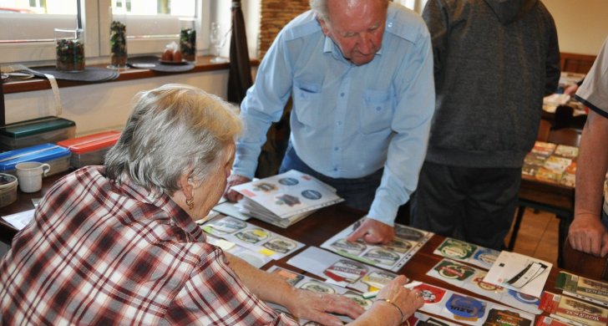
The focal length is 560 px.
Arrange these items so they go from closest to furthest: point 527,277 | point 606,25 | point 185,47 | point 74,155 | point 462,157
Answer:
point 527,277, point 74,155, point 462,157, point 185,47, point 606,25

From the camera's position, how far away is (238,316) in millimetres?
987

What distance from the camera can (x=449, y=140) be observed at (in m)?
2.34

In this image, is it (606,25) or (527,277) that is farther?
(606,25)

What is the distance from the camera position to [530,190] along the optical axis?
283 centimetres

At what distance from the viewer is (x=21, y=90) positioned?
205 centimetres

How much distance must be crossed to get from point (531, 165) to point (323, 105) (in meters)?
1.55

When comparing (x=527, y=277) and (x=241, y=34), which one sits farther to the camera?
(x=241, y=34)

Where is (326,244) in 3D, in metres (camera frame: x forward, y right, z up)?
(1.65, 0.07, -0.24)

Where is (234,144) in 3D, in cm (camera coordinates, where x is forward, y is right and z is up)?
(114, -14, 4)

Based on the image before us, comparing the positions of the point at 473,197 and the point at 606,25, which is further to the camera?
the point at 606,25

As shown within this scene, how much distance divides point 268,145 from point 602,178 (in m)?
1.69

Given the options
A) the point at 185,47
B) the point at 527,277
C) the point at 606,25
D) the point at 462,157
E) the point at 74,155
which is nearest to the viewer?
the point at 527,277

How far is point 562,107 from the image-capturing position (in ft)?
11.5

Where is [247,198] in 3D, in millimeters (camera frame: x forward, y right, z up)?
(1832, -186, -117)

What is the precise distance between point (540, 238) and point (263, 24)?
2.55m

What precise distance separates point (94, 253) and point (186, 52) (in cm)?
203

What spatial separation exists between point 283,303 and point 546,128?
3.02 metres

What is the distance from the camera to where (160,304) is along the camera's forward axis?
3.04ft

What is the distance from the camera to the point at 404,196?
184cm

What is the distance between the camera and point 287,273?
4.81 ft

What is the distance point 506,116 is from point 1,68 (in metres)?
2.02

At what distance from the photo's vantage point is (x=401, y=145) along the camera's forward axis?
6.12 ft
